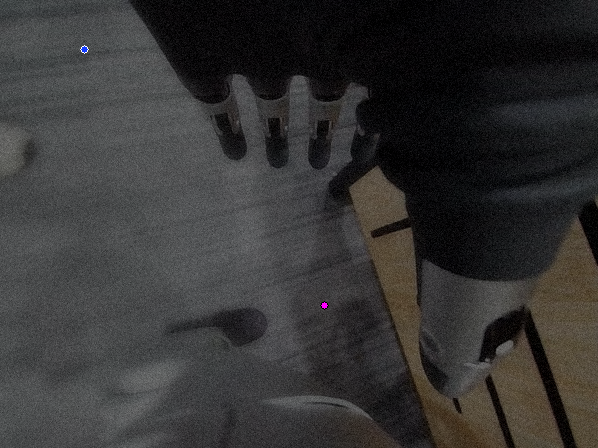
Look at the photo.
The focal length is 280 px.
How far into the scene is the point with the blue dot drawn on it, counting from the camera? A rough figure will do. Estimated at 595 millimetres.
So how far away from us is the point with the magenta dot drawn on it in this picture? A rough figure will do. Around 615 millimetres.
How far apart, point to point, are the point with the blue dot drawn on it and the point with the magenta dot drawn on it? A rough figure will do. It's about 751 millimetres.
